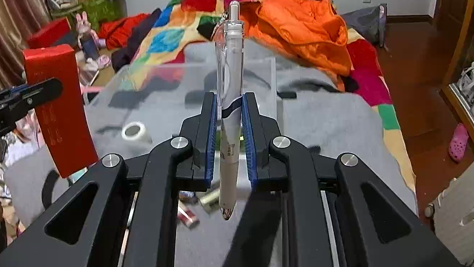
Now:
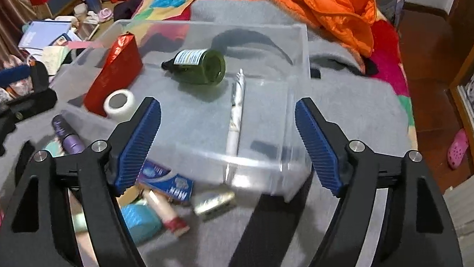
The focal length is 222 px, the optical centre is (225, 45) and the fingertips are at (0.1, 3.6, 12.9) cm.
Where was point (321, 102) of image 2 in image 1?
[295, 116]
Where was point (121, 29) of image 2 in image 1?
[125, 74]
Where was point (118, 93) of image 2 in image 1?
[132, 125]
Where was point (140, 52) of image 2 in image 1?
[144, 93]
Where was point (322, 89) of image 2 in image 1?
[296, 106]
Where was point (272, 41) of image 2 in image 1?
[254, 74]
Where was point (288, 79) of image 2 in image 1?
[269, 102]
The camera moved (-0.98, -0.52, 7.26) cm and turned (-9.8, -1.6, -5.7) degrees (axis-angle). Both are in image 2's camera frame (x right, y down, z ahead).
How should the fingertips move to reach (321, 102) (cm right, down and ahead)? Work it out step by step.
Same point in image 1: (295, 116)
Lens distortion: too large to triangulate
Estimated depth: about 22.8 cm
Right of the camera: about 10.9 cm
Down from the camera: about 6.4 cm
From the fingertips = (right, down, depth) - fingertips = (10.9, 6.4, 22.8) - (0.1, 3.6, 12.9) = (10.8, 2.8, 9.9) cm
Is that point where the fingertips would close? no
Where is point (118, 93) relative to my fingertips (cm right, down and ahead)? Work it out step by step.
Same point in image 1: (132, 125)
Lens distortion: too large to triangulate
Estimated depth: about 23.9 cm
Right of the camera: about -12.7 cm
Down from the camera: about 5.7 cm
From the fingertips = (right, down, depth) - fingertips = (-12.7, 5.7, 23.9) - (0.1, 3.6, 12.9) = (-12.8, 2.1, 11.0) cm
Is that point where the fingertips would close? no
